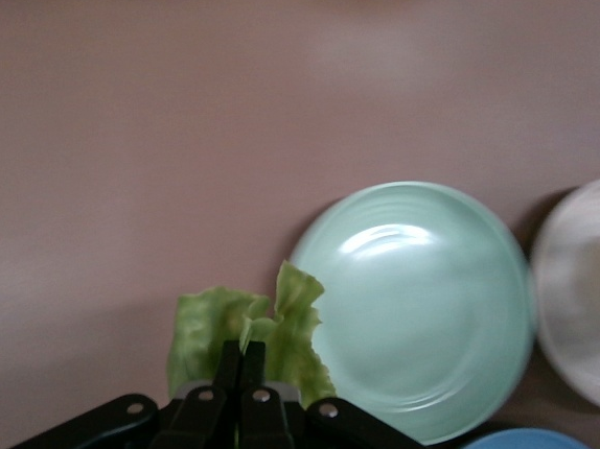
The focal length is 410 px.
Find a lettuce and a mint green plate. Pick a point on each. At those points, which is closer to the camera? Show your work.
Lettuce: at (217, 315), depth ≈ 16.3 cm
Mint green plate: at (424, 334), depth ≈ 31.6 cm
Comparison: 16.3 < 31.6
Closer: lettuce
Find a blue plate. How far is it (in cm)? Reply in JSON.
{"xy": [520, 448], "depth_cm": 30.4}
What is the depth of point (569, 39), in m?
0.385
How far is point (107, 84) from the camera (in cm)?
31.6
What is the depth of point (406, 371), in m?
0.308
